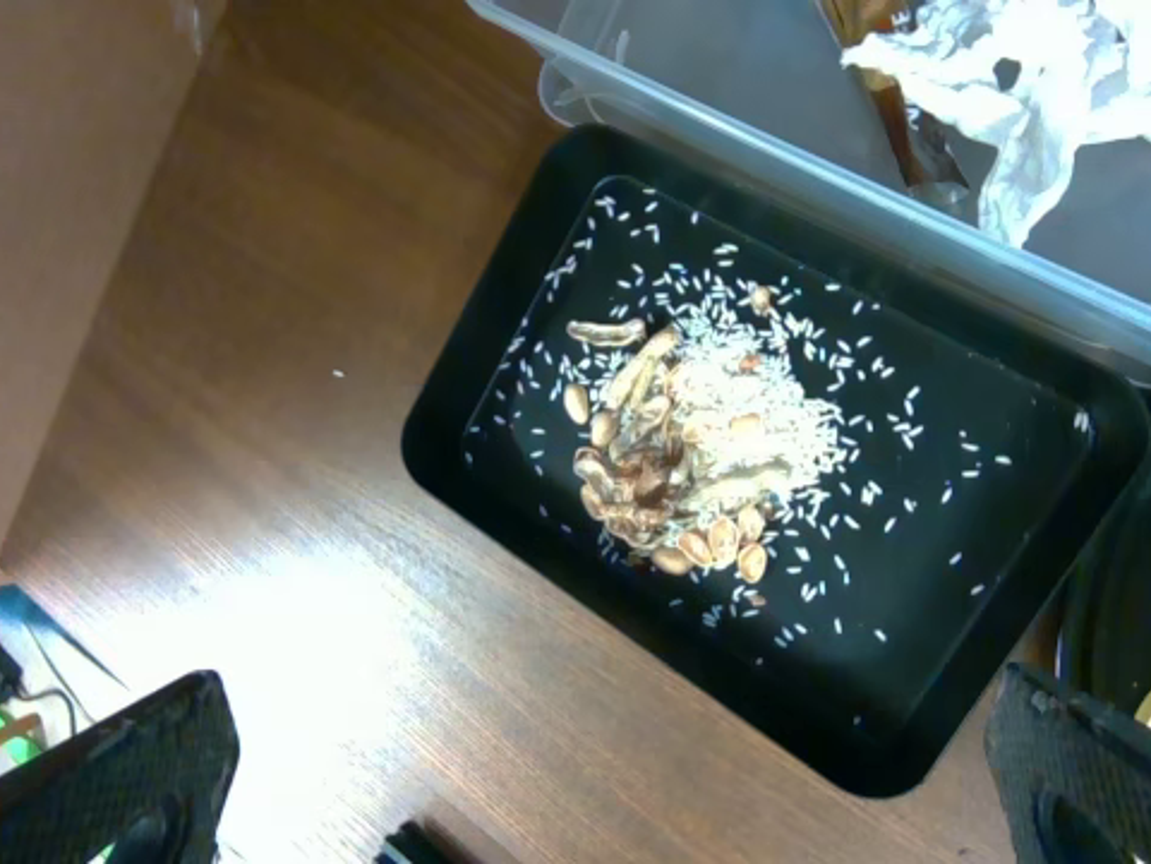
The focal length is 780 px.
the black tray at (859, 694) width (mm): 201
object length the black tray at (859, 694) (mm): 282
